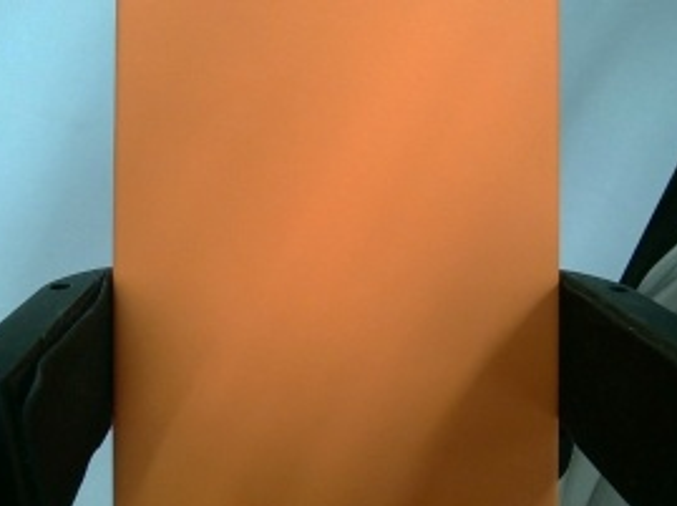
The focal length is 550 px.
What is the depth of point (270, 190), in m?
0.084
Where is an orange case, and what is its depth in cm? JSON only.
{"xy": [335, 154], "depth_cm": 8.4}
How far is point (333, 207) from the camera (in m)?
0.084
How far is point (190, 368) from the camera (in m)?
0.084
